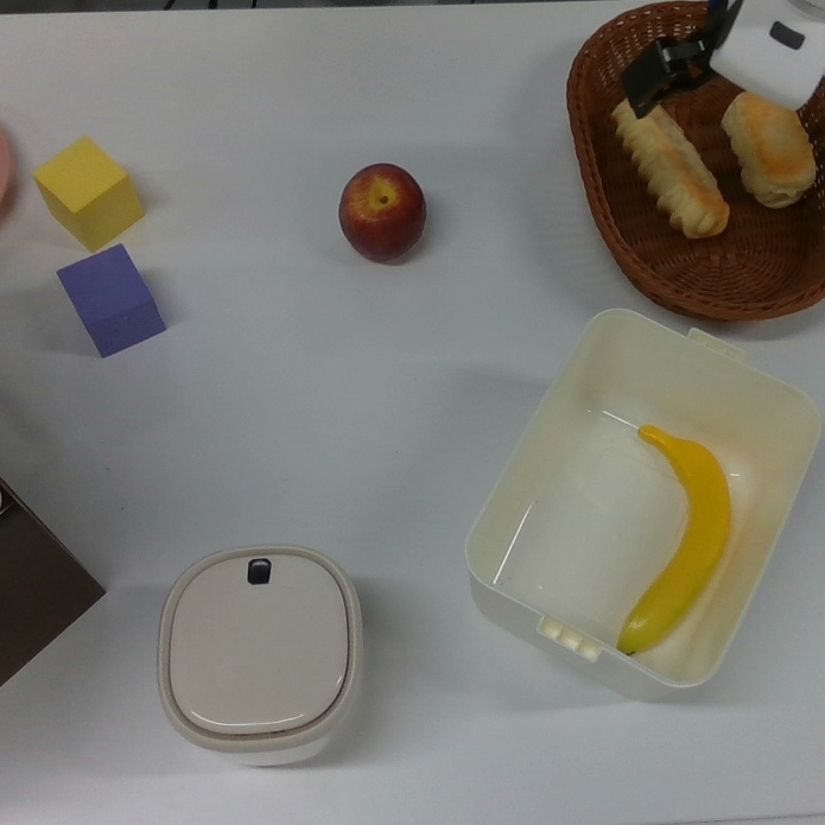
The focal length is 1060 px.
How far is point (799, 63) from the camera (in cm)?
63.7
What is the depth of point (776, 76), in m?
0.638
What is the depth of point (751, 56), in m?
0.635
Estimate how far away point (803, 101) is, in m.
0.644
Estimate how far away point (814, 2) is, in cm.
62.2
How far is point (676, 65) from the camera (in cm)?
72.9
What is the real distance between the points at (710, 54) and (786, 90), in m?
0.109
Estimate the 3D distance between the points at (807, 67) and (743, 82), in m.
0.038
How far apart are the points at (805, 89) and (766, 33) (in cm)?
4.1
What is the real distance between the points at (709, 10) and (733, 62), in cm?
9.9
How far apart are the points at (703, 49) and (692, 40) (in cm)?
1.1
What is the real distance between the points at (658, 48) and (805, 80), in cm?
12.6
